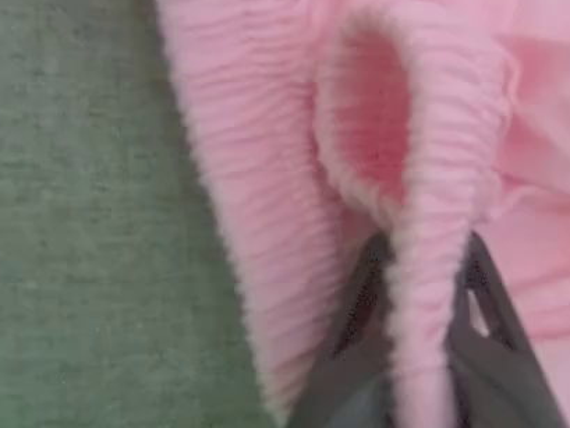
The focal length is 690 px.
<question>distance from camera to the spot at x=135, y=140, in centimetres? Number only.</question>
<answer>10</answer>
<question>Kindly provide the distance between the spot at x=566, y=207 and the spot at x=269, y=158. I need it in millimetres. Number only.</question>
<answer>56</answer>
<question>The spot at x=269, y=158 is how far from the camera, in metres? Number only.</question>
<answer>0.10</answer>
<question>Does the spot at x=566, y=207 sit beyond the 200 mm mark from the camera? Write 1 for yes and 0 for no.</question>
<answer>0</answer>
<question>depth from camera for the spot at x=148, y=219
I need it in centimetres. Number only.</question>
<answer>10</answer>
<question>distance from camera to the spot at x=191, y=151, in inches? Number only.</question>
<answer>4</answer>
